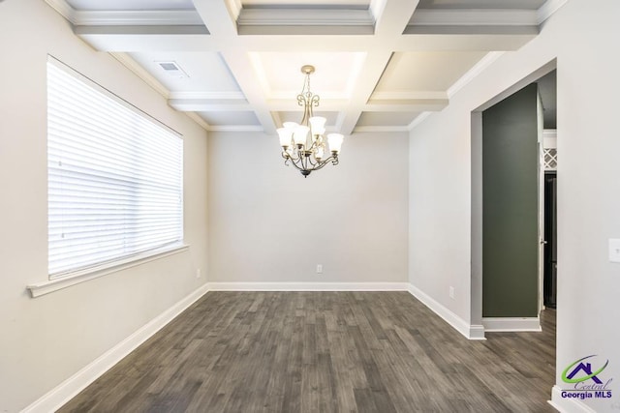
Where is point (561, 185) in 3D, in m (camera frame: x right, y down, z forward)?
(1.66, -0.14, 1.96)

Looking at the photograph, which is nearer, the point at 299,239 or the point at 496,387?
the point at 496,387

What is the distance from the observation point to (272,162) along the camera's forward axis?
195 inches

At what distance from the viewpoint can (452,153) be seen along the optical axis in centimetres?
346

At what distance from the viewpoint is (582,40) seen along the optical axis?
1.79 metres

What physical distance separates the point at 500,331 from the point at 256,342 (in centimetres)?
264

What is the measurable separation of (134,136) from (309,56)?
6.19 feet

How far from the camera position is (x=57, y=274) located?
2020mm

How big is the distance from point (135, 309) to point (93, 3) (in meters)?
2.56

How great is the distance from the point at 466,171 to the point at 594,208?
1471 mm

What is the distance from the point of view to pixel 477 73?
2.90 meters

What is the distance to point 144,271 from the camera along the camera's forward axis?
121 inches

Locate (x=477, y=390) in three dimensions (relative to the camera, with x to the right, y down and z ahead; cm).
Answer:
(123, 136, 219)

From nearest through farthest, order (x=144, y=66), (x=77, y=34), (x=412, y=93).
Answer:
(x=77, y=34) → (x=144, y=66) → (x=412, y=93)

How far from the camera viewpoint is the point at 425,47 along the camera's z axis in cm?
228

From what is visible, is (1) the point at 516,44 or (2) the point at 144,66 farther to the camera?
(2) the point at 144,66

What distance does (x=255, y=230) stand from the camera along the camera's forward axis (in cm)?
495

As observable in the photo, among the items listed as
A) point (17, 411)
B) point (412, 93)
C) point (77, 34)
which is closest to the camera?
point (17, 411)

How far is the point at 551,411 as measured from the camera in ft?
6.41

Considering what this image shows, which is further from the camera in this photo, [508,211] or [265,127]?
[265,127]

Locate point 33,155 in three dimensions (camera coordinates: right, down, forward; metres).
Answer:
(-1.70, -0.32, 1.83)

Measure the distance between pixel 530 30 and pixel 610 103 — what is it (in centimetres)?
85

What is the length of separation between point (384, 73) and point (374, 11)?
38.6 inches
